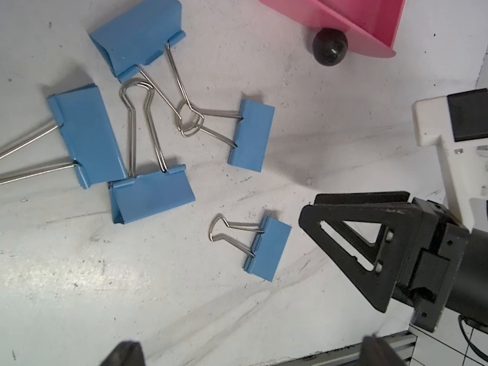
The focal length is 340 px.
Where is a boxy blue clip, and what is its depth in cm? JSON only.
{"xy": [131, 37], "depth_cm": 19.0}
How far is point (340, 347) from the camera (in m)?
0.498
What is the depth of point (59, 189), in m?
0.195
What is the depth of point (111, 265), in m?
0.226
